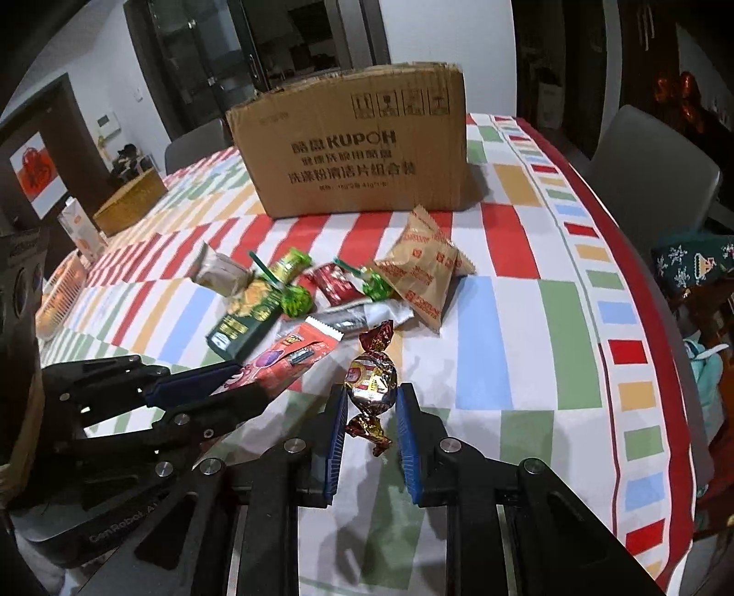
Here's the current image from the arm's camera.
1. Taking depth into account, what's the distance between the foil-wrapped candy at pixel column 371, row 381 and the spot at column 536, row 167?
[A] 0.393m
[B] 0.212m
[A] 0.393m
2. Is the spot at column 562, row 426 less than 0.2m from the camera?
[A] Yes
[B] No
[A] Yes
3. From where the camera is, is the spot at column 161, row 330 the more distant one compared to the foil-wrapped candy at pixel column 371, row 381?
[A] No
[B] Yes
[B] Yes
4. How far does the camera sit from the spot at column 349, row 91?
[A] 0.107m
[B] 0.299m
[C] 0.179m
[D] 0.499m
[C] 0.179m
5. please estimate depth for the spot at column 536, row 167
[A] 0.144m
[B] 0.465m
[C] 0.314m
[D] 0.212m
[C] 0.314m
